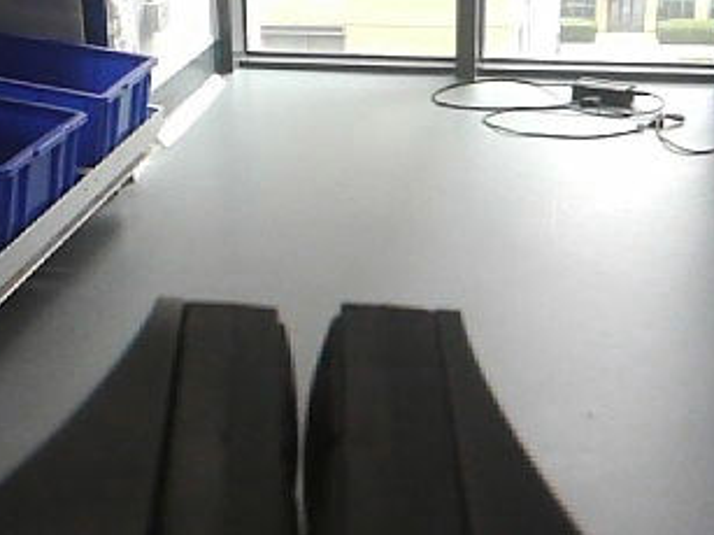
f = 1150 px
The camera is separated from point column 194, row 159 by 294.1 centimeters.
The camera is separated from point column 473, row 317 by 212.8 centimeters.
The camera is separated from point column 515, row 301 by 218.6 centimeters.
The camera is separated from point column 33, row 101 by 218.3 centimeters.
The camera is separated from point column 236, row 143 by 305.9 centimeters.
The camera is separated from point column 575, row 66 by 357.8 centimeters.
